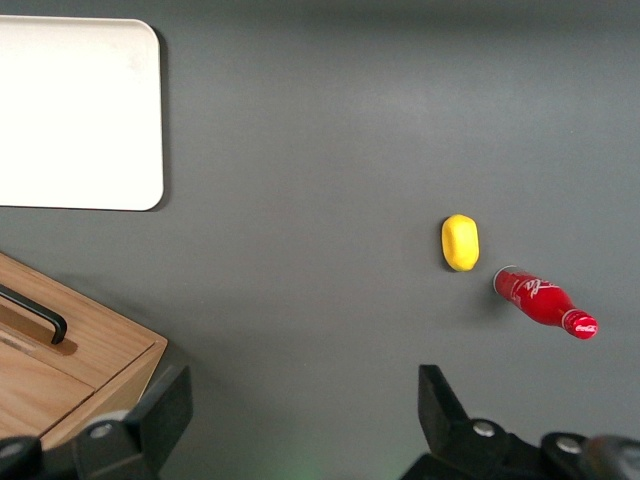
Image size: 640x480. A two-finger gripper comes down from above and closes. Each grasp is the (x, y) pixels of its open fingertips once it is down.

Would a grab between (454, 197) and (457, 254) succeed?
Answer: No

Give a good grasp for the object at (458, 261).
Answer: [[456, 272], [458, 210]]

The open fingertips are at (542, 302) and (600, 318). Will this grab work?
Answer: Yes

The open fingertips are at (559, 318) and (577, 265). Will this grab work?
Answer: No

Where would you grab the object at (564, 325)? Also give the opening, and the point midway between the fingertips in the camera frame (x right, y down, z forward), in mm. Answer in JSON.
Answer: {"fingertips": [[555, 342], [575, 291]], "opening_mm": 62, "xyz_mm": [268, 86, 425]}

